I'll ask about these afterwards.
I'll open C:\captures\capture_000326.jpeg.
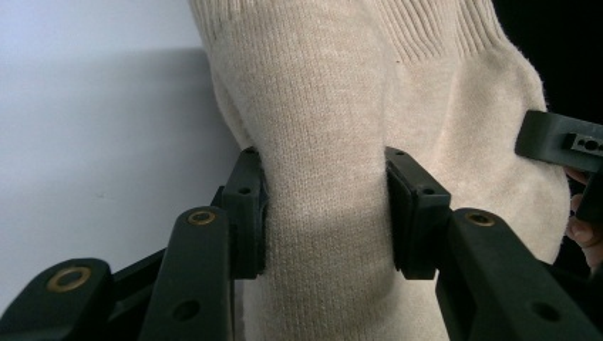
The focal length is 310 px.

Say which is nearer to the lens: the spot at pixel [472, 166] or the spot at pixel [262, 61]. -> the spot at pixel [262, 61]
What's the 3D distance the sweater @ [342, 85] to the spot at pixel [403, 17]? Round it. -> 0.09 m
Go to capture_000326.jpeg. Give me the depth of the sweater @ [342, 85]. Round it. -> 0.09 m
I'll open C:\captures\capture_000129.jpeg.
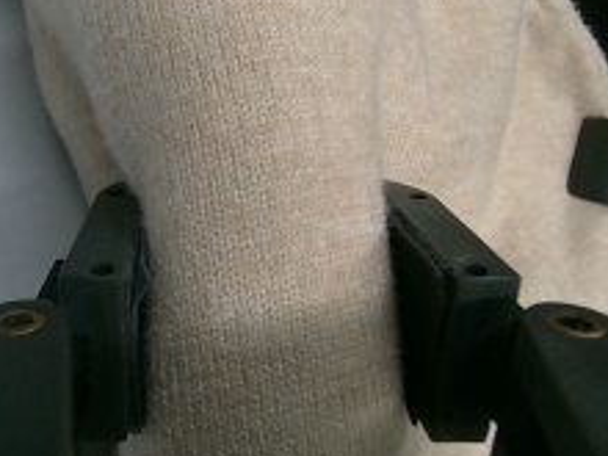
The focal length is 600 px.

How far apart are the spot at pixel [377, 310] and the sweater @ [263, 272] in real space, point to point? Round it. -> 0.02 m
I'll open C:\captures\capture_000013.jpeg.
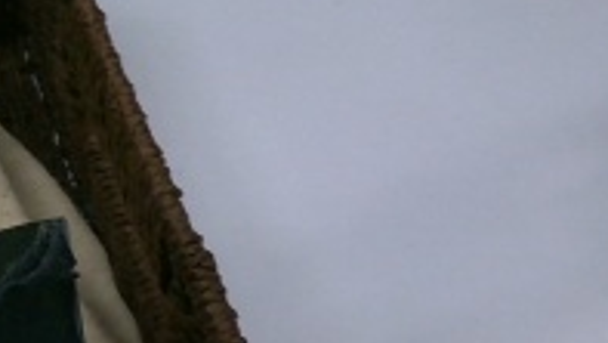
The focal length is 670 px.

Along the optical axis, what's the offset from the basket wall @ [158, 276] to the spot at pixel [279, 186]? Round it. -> 0.15 m
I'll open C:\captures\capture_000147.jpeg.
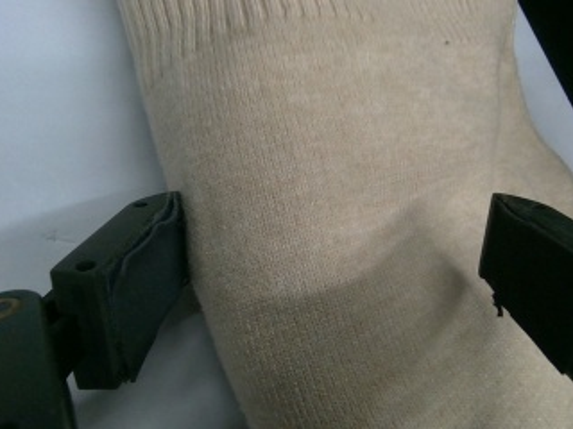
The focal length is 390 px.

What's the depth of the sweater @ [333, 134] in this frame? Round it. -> 0.09 m
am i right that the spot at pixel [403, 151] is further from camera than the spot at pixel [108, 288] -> yes
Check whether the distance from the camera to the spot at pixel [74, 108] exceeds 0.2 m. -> no
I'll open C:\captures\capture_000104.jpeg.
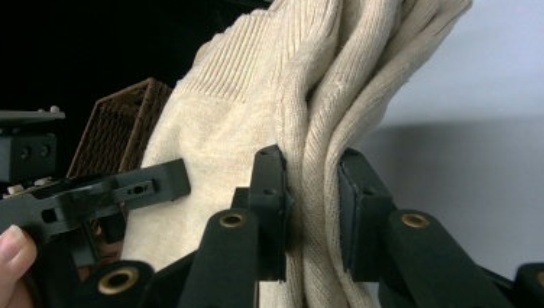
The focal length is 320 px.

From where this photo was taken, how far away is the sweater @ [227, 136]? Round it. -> 0.18 m
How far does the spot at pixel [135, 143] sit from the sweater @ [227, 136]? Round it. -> 0.26 m
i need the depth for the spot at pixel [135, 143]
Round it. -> 0.40 m
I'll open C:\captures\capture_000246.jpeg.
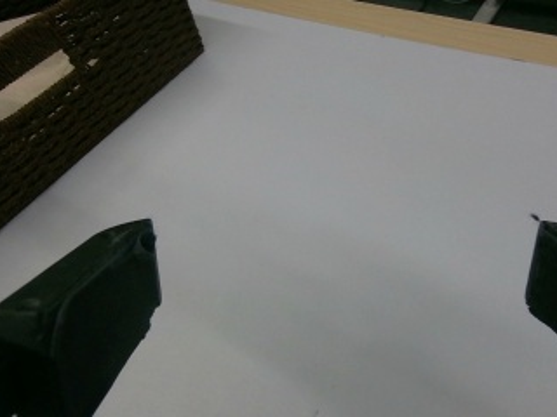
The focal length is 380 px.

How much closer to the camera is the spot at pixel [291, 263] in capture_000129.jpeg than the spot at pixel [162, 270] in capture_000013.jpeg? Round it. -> 0.07 m
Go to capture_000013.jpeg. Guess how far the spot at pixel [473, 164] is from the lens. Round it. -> 0.35 m
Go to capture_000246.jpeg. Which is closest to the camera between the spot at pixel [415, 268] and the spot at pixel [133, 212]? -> the spot at pixel [415, 268]
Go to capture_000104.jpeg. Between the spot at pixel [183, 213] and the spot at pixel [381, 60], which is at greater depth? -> the spot at pixel [183, 213]
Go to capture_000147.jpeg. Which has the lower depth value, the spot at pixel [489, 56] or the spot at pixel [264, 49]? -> the spot at pixel [264, 49]
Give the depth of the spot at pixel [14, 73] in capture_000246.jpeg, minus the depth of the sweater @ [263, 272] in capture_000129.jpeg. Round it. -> 0.23 m
